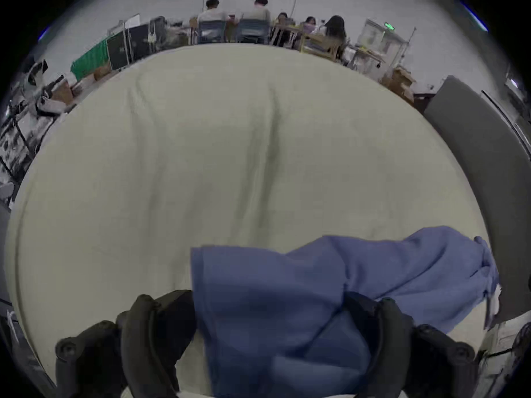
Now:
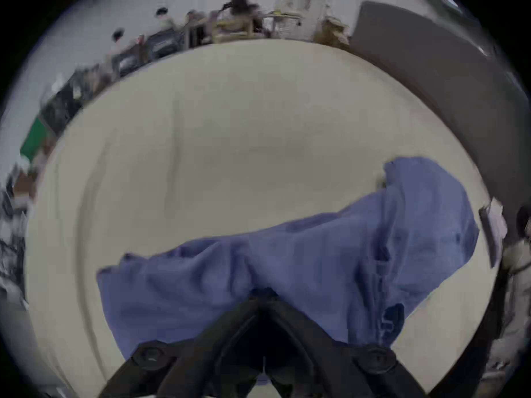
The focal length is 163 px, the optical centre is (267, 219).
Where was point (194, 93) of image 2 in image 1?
[367, 110]
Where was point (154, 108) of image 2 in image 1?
[330, 95]
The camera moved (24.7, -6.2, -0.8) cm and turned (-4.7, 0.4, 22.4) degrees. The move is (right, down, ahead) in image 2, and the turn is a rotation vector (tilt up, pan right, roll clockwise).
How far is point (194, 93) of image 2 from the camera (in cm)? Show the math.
Same point in image 1: (367, 110)
Lens distortion: too large to triangulate
Depth ≈ 23.9 cm
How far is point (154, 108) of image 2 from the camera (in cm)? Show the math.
Same point in image 1: (330, 95)
Lens distortion: too large to triangulate
Depth ≈ 22.9 cm
